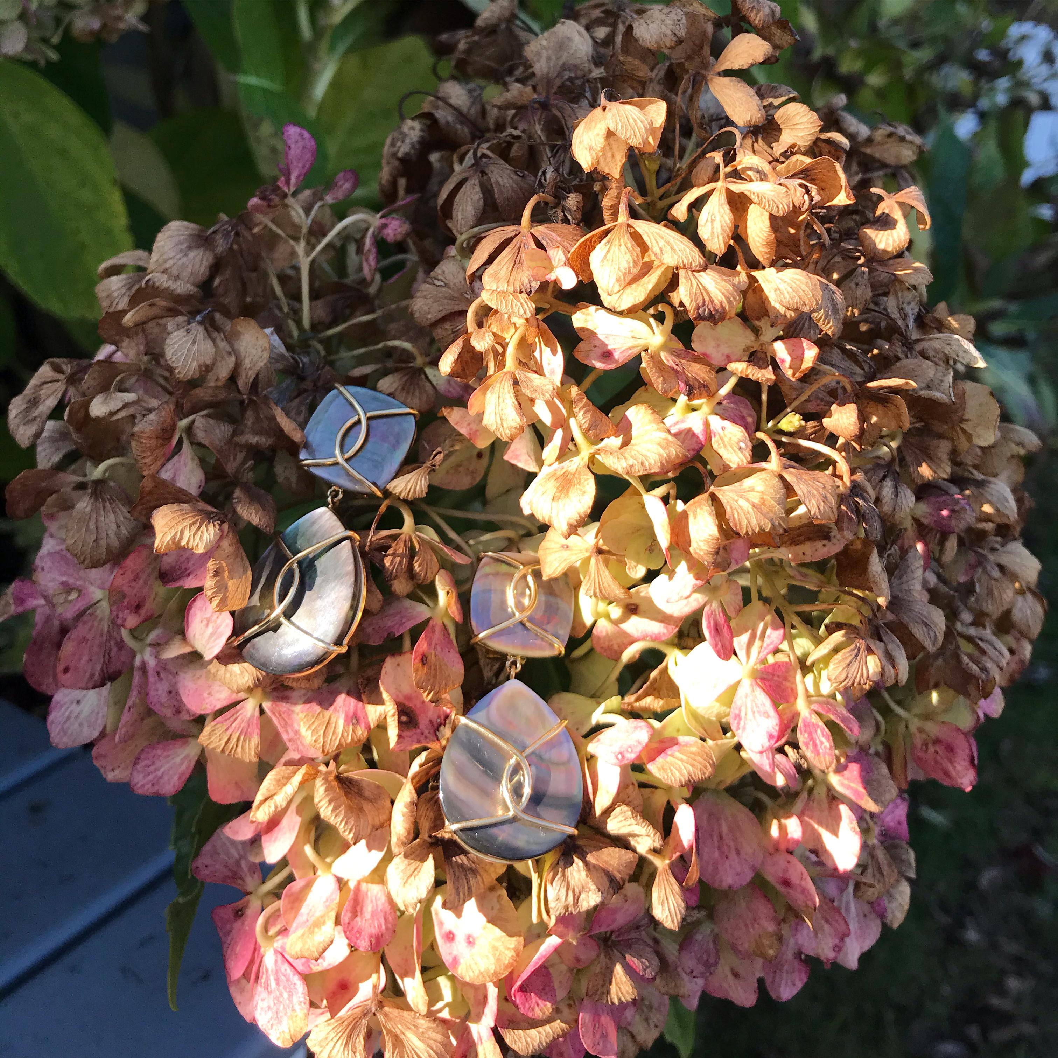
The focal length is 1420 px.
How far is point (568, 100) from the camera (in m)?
0.269
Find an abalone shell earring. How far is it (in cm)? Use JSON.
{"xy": [514, 723], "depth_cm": 23.9}
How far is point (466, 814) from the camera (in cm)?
23.3
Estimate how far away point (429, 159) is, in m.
0.293
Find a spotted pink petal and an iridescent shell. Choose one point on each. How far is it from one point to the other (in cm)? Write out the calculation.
Spotted pink petal: at (727, 840), depth ~ 26.0 cm
Iridescent shell: at (491, 764), depth ~ 23.6 cm
Offset across the image ~ 4.6 cm
Depth offset = 26.0 - 23.6 = 2.4 cm
Straight-line distance = sqrt(offset across the image**2 + depth offset**2) = sqrt(4.6**2 + 2.4**2) = 5.2 cm
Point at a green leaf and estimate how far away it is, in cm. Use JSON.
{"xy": [186, 847], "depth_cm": 28.9}
